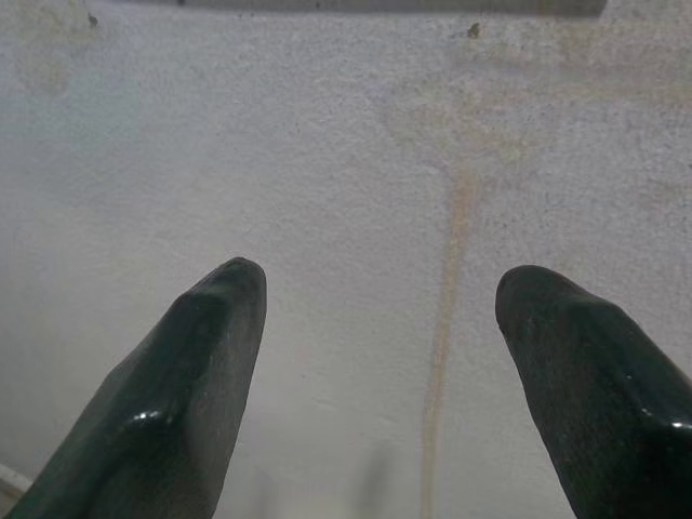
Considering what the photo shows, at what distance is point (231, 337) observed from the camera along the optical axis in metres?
0.071

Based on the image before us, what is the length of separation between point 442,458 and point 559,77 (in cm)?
20.6

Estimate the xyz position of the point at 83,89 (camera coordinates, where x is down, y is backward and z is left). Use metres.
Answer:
(-0.083, -0.210, 0.130)

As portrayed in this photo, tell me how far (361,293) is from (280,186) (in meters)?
0.062

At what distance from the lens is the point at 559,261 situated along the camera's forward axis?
16.2 centimetres

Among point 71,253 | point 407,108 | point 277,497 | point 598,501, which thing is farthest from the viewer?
point 277,497

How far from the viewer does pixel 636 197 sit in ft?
0.462

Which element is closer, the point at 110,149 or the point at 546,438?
the point at 546,438

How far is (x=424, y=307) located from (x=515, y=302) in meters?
0.103

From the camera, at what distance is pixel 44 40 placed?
0.670ft

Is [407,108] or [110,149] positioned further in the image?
[110,149]

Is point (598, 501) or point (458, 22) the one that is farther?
point (458, 22)

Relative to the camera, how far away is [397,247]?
0.185 metres

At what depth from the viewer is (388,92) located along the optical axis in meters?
0.153

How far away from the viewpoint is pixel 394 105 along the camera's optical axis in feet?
0.508

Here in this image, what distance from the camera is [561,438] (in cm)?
7.3

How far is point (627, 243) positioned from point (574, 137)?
0.042 metres

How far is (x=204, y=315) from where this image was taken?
0.070 meters

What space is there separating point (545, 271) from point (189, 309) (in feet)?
0.241

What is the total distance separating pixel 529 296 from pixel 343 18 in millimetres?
113

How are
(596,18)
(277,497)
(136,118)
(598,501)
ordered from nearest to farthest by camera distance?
(598,501) → (596,18) → (136,118) → (277,497)

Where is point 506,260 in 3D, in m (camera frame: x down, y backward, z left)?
(0.001, -0.169, -0.060)

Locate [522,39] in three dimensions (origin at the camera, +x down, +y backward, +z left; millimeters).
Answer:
(-66, -130, -52)
